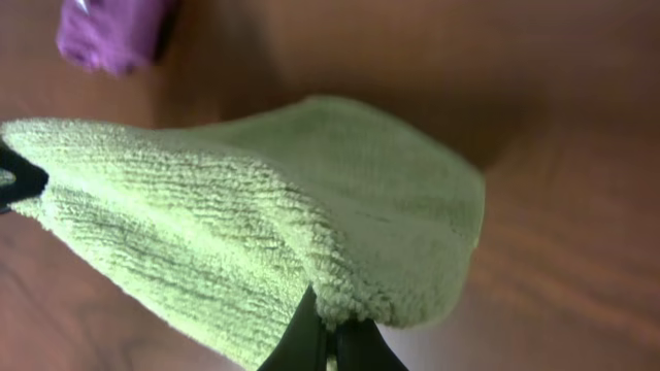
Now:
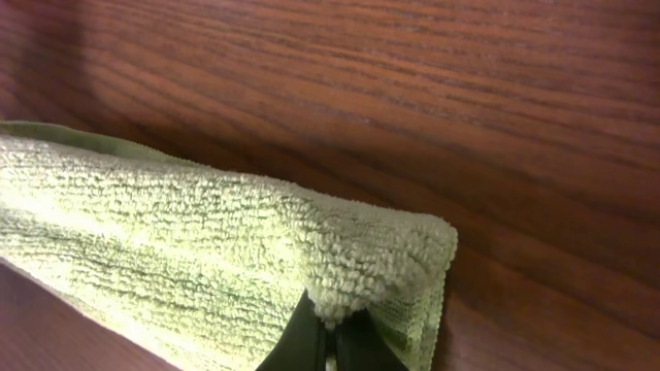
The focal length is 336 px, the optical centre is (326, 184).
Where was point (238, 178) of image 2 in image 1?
[292, 195]
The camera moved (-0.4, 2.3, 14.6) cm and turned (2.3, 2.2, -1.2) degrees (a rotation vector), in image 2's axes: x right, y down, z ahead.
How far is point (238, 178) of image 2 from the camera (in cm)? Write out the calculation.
Same point in image 1: (292, 195)
Lens distortion: small
Corrected for the turn = (292, 195) rotated by (-2.3, -2.2, 1.2) degrees = (278, 208)
Disparity in x = 278 - 238 = 40 px
Pixels from centre = 278 - 326 = -48 px
Depth = (focal length * move right - pixels from centre * move ahead) / disparity = (336 * (-0.4) - (-48) * 14.6) / 40 = (-134.4 - (-700.8)) / 40 = 566.4 / 40 = 14.2 cm
